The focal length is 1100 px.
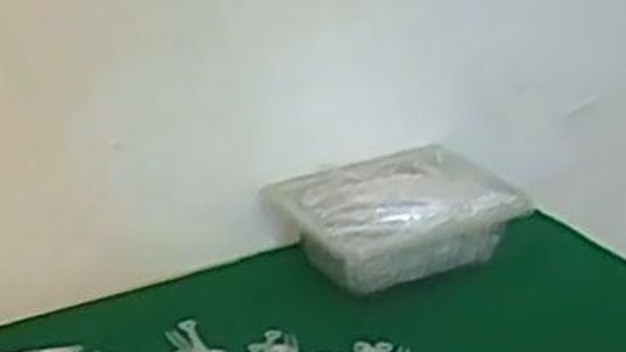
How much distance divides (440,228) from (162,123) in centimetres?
26.3

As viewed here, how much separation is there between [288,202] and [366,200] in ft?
0.20

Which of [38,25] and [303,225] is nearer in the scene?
[303,225]

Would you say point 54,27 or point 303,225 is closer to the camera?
point 303,225

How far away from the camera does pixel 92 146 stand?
2.998 ft

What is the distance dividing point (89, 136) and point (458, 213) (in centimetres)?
31.6

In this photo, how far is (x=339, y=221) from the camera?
2.660ft

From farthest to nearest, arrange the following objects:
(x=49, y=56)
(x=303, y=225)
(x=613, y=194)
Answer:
(x=613, y=194), (x=49, y=56), (x=303, y=225)

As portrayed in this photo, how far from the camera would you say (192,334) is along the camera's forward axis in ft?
2.49

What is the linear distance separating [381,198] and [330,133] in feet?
0.92

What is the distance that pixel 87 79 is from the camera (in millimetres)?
927

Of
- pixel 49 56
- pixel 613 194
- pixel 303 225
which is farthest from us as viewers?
pixel 613 194

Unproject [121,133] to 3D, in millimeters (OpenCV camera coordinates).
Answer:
(-156, -35, 913)

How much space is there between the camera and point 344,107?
3.585 feet

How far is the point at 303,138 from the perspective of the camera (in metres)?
1.11

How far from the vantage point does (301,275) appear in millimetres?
892

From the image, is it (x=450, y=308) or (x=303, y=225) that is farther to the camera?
(x=450, y=308)

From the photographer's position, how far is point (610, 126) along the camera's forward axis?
1.23 meters

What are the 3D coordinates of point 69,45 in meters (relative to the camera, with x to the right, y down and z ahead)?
(-0.200, -0.107, 0.924)

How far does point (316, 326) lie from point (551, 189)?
0.55 meters

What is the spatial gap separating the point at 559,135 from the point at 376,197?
0.53 meters

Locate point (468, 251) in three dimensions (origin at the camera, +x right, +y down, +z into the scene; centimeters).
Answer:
(11.9, 5.8, 83.4)

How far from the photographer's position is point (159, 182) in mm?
923
